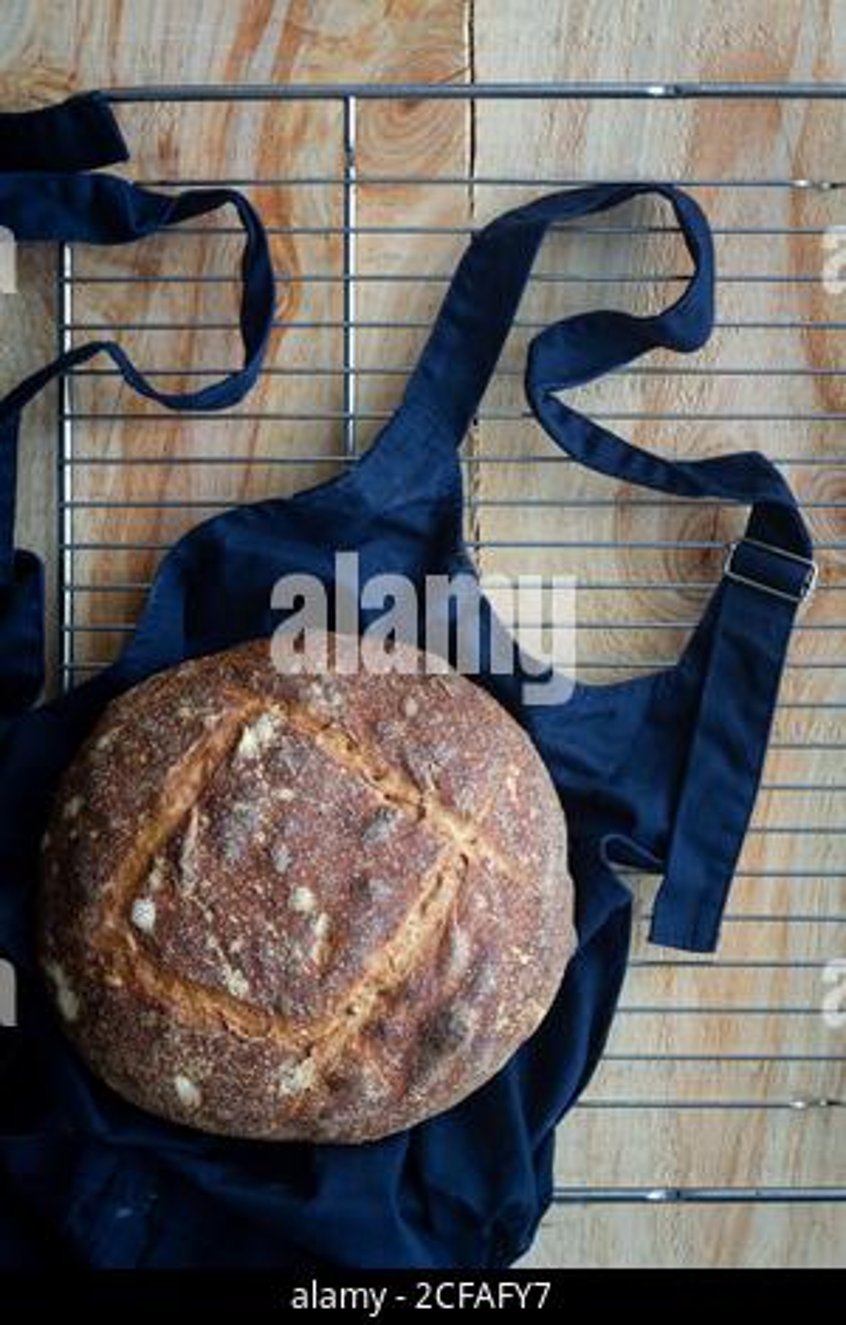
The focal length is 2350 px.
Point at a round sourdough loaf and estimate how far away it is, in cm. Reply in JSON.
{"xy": [305, 897], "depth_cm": 95.1}
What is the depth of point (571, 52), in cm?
106.6
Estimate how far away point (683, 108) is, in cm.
106.6
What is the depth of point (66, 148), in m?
1.039
